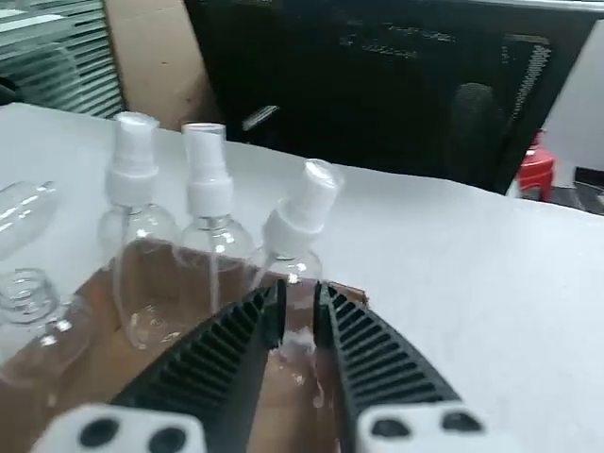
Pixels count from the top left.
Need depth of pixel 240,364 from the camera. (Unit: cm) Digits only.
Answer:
9.7
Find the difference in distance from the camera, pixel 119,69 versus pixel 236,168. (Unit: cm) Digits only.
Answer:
59.1
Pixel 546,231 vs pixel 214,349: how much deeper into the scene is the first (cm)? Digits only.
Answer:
32.0
